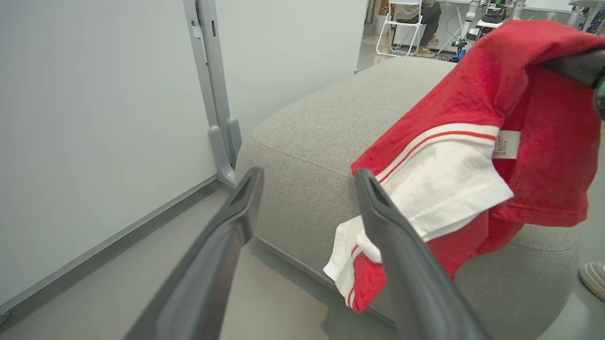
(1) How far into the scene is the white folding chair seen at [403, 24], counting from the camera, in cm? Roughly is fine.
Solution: 238 centimeters
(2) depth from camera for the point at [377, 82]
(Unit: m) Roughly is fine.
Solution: 0.62 meters
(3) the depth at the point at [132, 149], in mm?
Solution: 524 millimeters
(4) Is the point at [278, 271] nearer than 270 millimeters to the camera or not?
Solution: no
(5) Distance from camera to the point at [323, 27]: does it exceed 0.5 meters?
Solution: yes
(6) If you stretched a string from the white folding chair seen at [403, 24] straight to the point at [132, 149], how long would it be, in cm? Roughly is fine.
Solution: 286 centimeters
